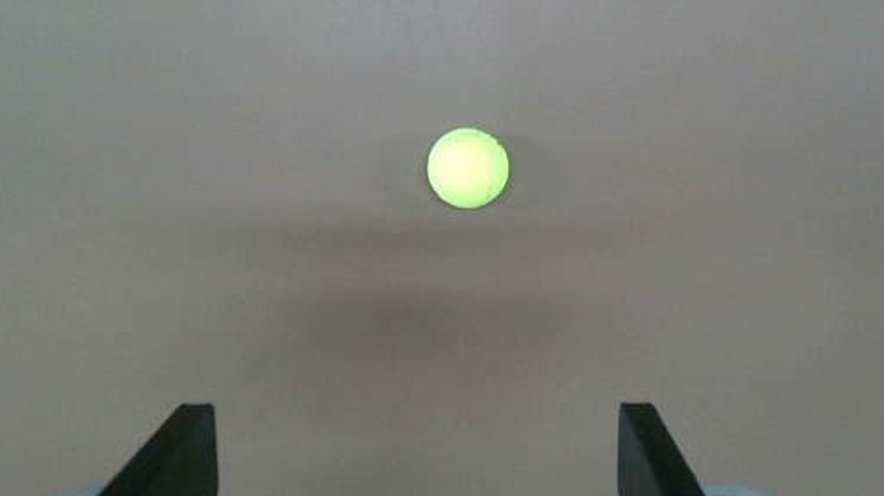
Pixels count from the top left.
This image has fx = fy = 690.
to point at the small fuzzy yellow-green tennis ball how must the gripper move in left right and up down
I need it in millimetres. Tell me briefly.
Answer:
13 millimeters right and 20 millimeters up, then it's aligned.
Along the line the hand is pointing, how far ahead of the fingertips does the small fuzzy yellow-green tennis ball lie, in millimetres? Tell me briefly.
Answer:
The small fuzzy yellow-green tennis ball is 382 millimeters ahead.
